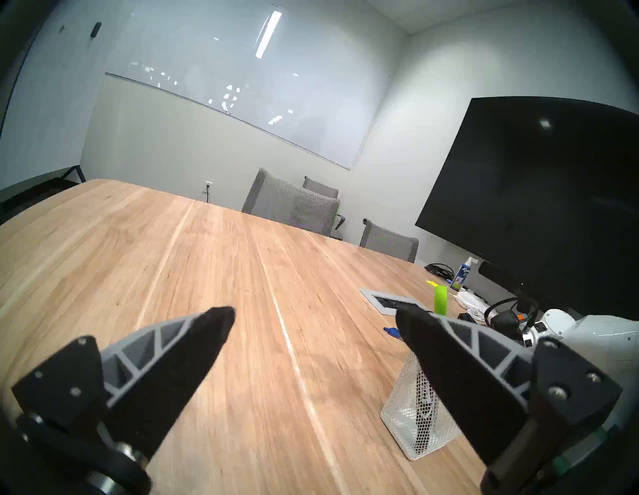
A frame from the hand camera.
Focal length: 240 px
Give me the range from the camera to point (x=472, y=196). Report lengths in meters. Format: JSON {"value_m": 1.32}
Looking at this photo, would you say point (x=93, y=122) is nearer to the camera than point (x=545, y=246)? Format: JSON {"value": false}
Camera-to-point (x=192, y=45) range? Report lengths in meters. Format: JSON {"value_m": 1.88}
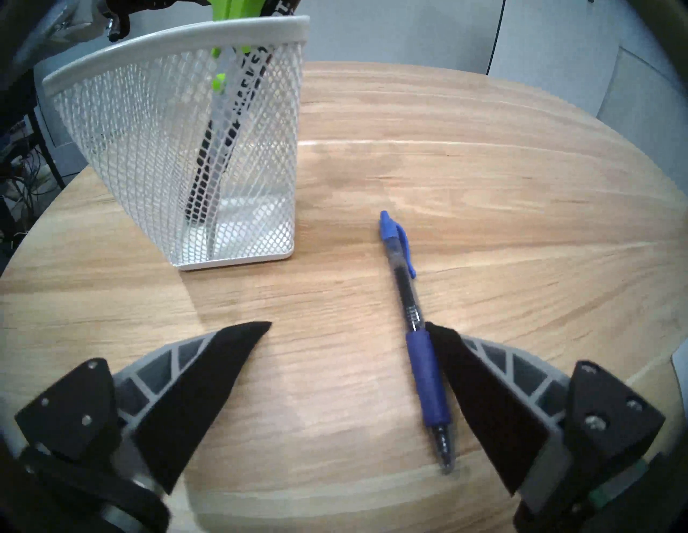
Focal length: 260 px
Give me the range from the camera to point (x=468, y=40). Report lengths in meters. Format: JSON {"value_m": 1.52}
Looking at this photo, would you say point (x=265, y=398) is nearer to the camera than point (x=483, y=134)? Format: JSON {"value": true}
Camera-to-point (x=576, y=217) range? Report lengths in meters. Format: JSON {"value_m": 0.20}
